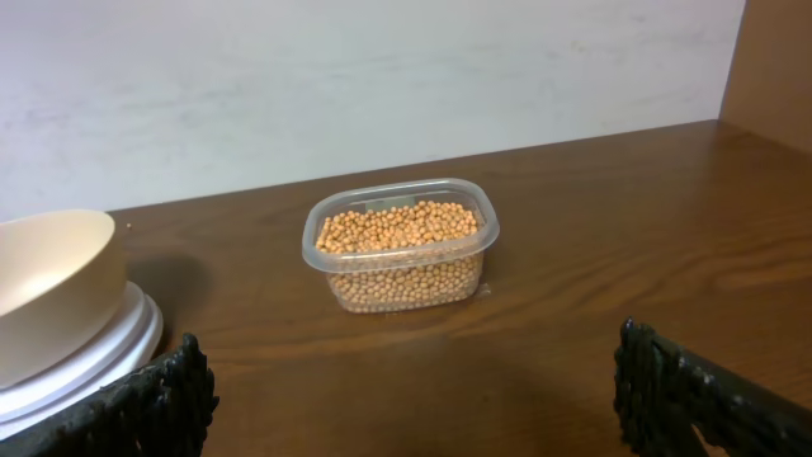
The left/right displacement of the bowl seen at (55, 323) relative to the tool tip is 23.0 cm to the left.
For the fingertips to be even with the bowl seen at (55, 323), the arm must advance 14.4 cm.
